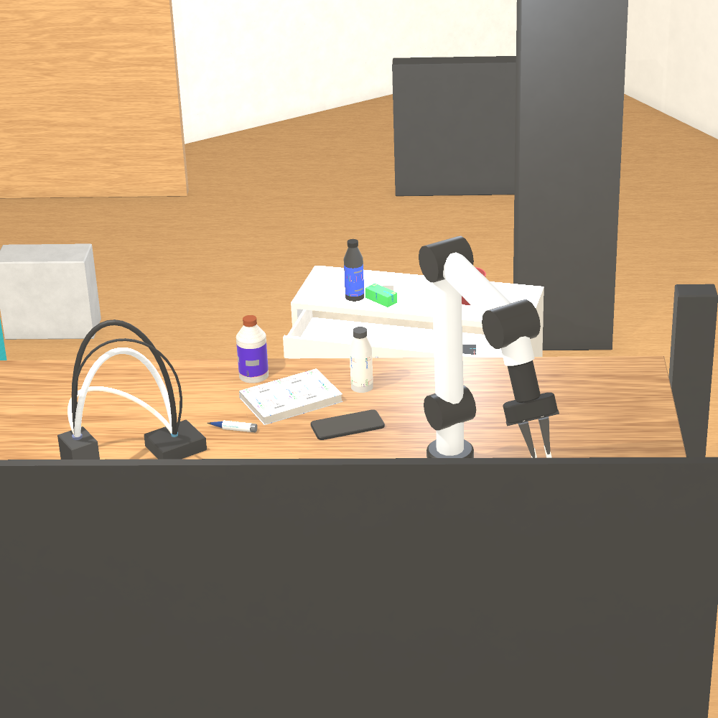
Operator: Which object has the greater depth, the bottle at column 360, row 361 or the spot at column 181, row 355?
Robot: The spot at column 181, row 355
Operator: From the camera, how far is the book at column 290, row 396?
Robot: 364 centimetres
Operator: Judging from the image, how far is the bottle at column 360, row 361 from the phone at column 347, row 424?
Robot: 16 centimetres
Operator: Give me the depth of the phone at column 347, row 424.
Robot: 356 centimetres
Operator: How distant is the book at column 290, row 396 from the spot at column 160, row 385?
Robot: 31 centimetres
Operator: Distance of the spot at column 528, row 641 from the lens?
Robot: 316 centimetres
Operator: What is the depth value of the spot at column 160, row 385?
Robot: 347 centimetres
